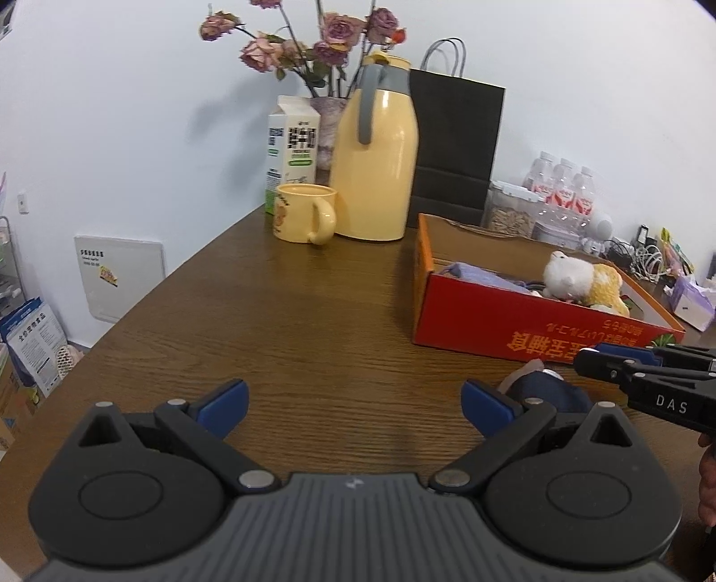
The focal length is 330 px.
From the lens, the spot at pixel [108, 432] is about 7.2 centimetres away.
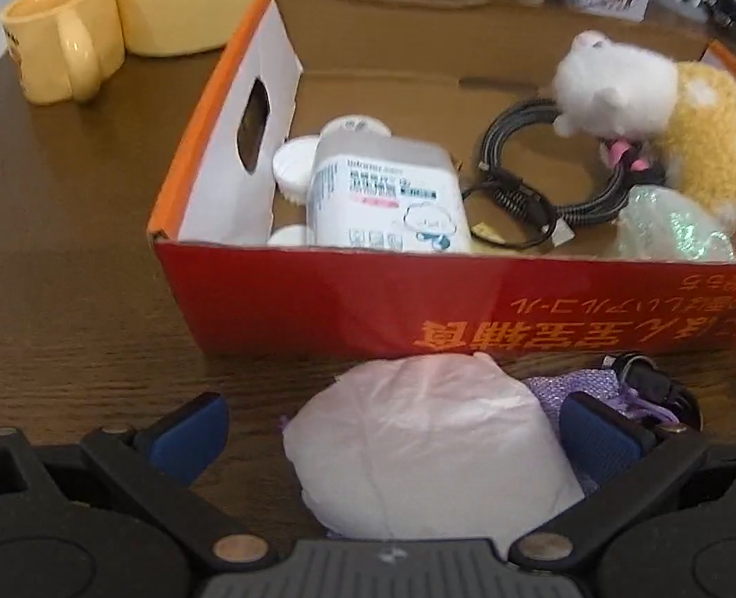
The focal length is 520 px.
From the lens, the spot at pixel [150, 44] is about 36.0 centimetres away.
